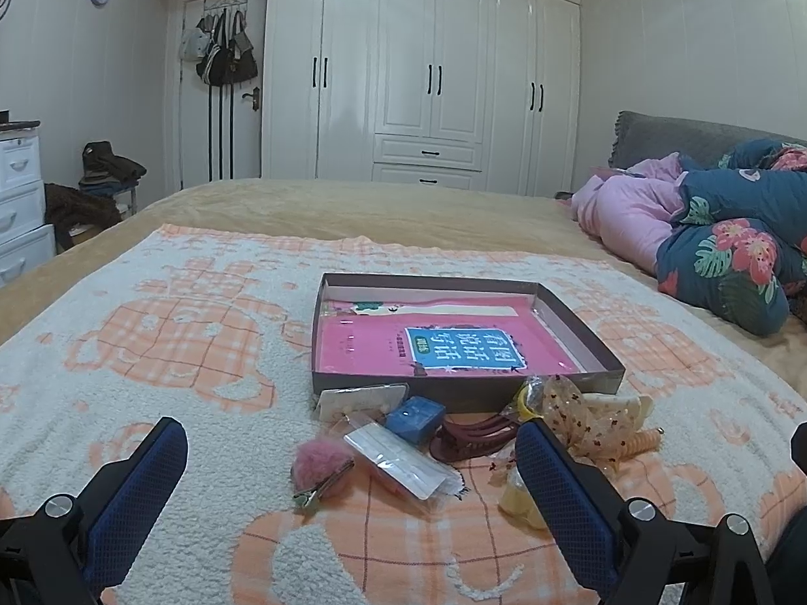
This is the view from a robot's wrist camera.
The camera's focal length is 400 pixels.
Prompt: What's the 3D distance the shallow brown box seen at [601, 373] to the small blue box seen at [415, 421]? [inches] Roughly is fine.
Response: 8 in.

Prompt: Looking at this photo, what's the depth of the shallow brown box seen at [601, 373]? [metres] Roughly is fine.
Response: 0.32 m.

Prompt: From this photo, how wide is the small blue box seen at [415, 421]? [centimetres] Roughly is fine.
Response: 3 cm.

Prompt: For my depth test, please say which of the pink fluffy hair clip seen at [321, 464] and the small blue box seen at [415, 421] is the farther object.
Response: The small blue box.

